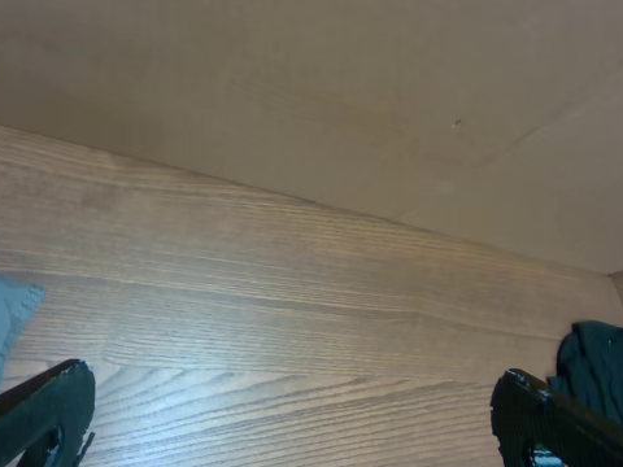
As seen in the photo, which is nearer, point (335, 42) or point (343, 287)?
point (335, 42)

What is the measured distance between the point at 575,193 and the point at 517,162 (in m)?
0.16

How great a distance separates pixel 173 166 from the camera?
54.2 centimetres

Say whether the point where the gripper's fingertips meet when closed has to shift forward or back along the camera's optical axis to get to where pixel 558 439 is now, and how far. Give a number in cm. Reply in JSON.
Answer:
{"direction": "back", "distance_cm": 2.0}

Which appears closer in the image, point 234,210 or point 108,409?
point 108,409

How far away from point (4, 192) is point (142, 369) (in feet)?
0.78

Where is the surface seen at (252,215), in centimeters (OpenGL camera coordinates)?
(-8.2, 2.4, -58.0)

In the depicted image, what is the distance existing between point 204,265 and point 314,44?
283 mm

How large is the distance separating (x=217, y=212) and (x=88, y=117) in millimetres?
187

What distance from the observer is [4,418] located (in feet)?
0.21

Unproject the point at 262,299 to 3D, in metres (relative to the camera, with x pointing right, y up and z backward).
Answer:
(-0.062, -0.083, -0.534)

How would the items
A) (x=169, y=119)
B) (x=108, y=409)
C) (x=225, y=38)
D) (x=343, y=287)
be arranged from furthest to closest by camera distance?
(x=343, y=287) > (x=169, y=119) > (x=108, y=409) > (x=225, y=38)

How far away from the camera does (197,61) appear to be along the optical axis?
382mm

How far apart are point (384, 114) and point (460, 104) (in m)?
0.08

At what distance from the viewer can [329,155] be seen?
52.7 centimetres

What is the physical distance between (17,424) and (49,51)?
1.300 ft

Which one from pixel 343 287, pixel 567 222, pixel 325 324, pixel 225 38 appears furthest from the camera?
pixel 567 222

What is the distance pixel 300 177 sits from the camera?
574mm

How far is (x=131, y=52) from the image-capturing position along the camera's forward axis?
1.206 feet

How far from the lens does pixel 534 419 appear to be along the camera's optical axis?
0.08 m

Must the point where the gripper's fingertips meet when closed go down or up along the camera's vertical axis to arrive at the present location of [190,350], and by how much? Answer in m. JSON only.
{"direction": "down", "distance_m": 0.096}

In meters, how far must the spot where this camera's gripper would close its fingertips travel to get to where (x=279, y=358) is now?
0.43

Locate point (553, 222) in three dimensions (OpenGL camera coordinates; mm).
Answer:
(418, 19, -740)

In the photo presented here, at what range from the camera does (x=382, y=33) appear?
0.36m

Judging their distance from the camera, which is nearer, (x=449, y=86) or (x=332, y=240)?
(x=449, y=86)

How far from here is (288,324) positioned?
53.7cm

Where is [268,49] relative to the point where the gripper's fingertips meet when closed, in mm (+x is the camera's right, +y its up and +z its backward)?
(-34, 197, -278)
